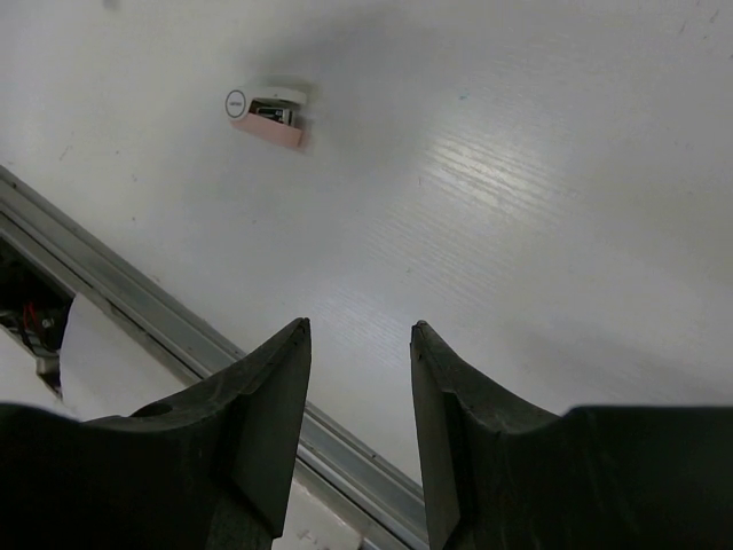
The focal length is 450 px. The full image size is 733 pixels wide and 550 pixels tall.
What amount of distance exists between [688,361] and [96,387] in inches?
21.62

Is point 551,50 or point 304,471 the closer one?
point 551,50

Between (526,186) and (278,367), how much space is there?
8.66 inches

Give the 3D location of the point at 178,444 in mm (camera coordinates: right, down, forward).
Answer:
(-24, 21, 54)

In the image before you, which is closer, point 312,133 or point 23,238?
point 312,133

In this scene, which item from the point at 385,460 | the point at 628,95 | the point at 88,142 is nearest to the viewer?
the point at 628,95

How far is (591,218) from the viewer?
0.857ft

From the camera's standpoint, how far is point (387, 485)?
338 mm

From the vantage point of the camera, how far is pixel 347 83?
32.9 cm

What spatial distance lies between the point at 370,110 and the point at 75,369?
45.2cm

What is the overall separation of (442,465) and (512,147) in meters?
0.24

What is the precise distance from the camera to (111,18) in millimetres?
449

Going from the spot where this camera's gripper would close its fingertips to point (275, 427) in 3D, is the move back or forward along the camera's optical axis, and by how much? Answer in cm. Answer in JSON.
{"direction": "back", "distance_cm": 4.7}

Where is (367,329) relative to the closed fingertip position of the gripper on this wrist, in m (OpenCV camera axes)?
(-0.001, 0.024, 0.187)

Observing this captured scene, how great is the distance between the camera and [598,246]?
0.26 metres

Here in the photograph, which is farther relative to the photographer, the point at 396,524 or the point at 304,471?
the point at 304,471

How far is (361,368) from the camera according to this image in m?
0.34

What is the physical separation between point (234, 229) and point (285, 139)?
10.0 centimetres

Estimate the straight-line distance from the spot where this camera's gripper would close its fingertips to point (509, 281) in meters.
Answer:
0.16

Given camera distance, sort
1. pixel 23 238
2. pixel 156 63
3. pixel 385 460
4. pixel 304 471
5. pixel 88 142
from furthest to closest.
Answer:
pixel 23 238 > pixel 88 142 > pixel 156 63 > pixel 304 471 > pixel 385 460

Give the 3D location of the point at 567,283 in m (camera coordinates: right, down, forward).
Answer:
(0.115, 0.007, 0.270)

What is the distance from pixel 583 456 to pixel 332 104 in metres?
0.34

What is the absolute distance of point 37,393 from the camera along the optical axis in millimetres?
562

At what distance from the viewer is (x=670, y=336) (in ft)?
0.81

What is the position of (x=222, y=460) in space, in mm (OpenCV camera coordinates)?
(-24, 29, 69)

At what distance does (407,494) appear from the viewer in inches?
13.03

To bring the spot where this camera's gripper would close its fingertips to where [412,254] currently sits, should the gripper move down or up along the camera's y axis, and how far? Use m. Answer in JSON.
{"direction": "up", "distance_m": 0.031}
